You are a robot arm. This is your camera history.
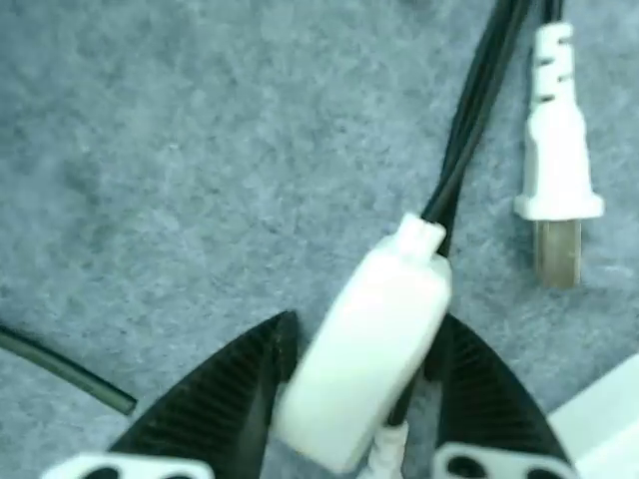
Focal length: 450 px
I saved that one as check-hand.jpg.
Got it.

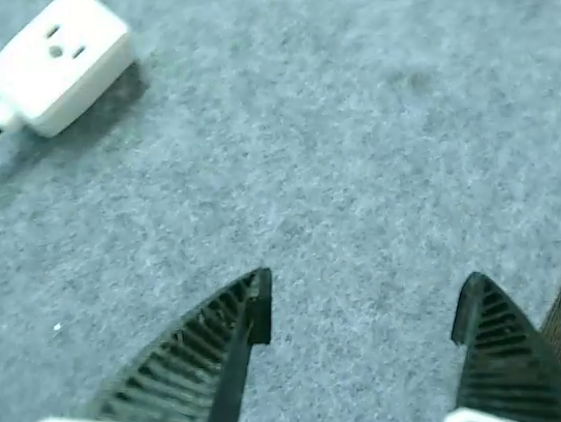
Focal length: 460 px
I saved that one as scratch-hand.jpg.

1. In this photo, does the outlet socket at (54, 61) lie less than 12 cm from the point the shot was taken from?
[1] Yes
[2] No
[2] No
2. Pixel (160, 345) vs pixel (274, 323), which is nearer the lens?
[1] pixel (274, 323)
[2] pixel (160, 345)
[2] pixel (160, 345)
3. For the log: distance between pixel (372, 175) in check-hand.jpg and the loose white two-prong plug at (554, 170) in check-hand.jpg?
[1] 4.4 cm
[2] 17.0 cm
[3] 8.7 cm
[1] 4.4 cm
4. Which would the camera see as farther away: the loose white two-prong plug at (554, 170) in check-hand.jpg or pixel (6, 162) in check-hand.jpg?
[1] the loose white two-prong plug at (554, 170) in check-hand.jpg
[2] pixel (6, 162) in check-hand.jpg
[2] pixel (6, 162) in check-hand.jpg
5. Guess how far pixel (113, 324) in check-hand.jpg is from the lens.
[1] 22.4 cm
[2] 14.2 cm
[2] 14.2 cm
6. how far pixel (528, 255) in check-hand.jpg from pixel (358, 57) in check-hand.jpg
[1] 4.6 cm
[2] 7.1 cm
[2] 7.1 cm
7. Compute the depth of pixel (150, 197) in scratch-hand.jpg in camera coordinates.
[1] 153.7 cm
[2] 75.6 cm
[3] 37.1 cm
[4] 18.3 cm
[4] 18.3 cm
